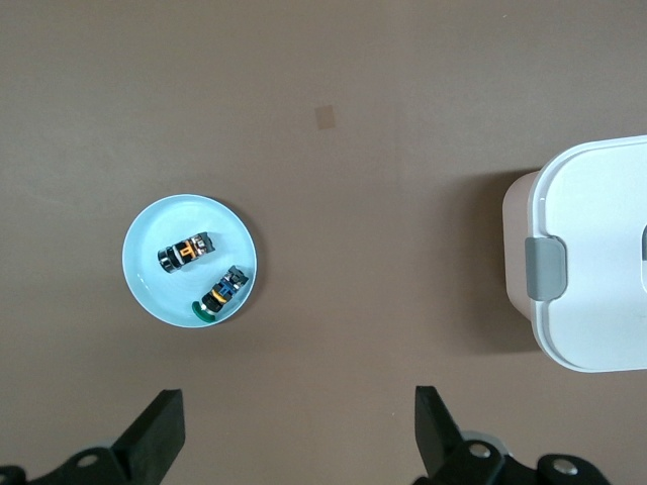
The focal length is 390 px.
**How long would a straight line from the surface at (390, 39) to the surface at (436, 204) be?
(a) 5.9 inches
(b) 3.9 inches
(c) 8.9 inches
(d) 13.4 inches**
c

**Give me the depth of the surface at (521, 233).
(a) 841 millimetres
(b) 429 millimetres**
b

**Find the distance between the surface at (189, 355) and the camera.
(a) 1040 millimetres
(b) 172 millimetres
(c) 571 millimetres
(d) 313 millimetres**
c

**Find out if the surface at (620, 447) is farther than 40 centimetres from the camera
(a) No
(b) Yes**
b

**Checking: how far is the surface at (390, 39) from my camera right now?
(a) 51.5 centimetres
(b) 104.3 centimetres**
a

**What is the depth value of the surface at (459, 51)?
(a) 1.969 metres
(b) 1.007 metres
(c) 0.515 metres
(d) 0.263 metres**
c

